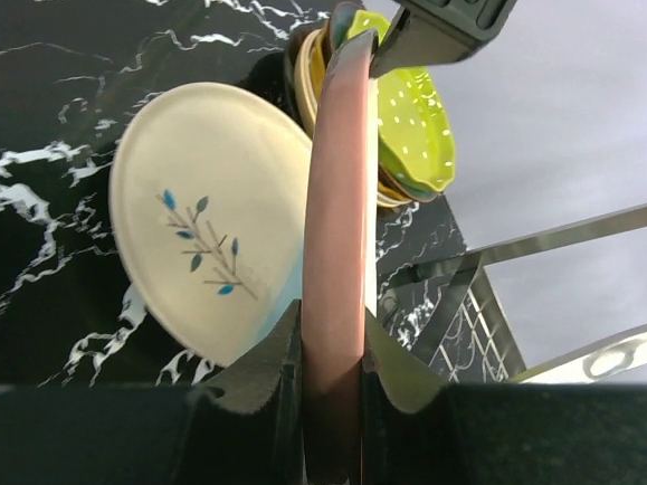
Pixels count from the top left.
What is the depth value of point [250, 62], in mm? 416
Give the depth of point [553, 58] relative to the camera. Measure in mm. 548
depth of point [301, 430]
Measure in mm. 95
Give the 3D distance separating point [553, 58] and point [305, 407]. Measure in mm. 602
